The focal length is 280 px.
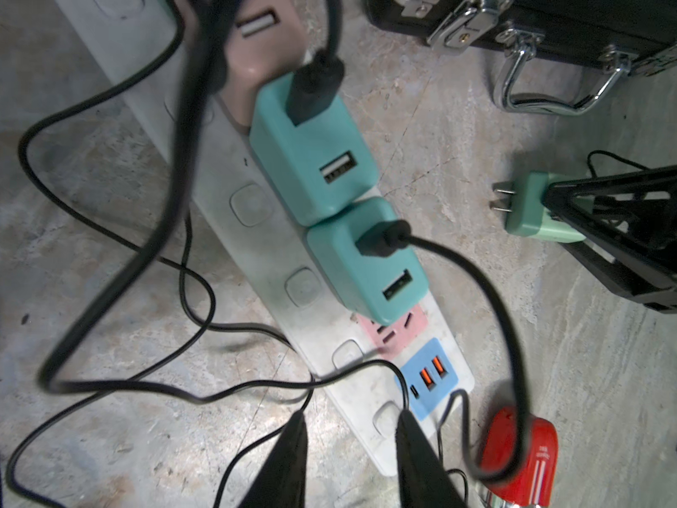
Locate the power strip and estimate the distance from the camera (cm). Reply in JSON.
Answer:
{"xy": [272, 264], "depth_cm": 13.1}

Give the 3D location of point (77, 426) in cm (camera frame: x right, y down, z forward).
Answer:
(-12.0, 7.4, 13.5)

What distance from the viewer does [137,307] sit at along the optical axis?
14.1 cm

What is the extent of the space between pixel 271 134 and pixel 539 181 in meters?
0.20

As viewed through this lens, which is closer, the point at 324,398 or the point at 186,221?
the point at 186,221

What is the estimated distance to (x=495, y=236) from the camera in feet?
0.70

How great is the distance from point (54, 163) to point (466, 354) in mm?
257

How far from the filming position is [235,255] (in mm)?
126

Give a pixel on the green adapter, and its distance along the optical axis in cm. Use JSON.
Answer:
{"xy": [526, 211], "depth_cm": 20.2}

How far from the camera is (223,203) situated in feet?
0.41

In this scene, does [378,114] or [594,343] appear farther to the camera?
[594,343]

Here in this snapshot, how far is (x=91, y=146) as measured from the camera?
13.3 cm

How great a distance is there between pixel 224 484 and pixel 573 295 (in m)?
0.30

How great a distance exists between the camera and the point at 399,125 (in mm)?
183

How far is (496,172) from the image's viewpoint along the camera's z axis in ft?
0.69

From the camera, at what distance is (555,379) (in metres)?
0.24

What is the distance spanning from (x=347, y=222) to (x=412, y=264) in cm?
2.9

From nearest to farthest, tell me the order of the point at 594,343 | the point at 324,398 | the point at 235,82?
the point at 235,82 → the point at 324,398 → the point at 594,343

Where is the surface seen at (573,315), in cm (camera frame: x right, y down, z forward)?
(21.3, 5.2, 24.6)
